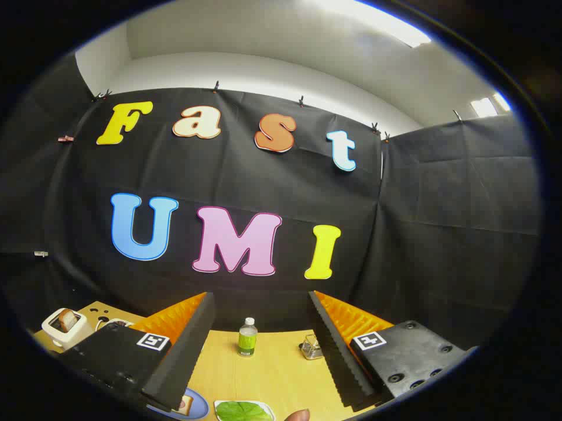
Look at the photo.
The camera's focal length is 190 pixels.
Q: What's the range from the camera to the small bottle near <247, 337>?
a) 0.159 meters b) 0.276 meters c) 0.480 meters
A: c
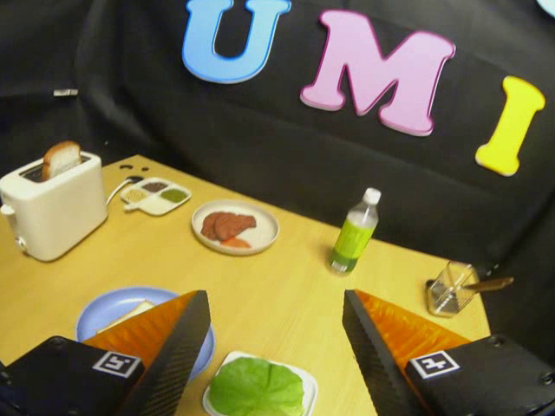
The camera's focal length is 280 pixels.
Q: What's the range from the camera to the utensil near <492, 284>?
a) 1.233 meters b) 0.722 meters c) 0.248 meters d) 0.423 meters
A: d
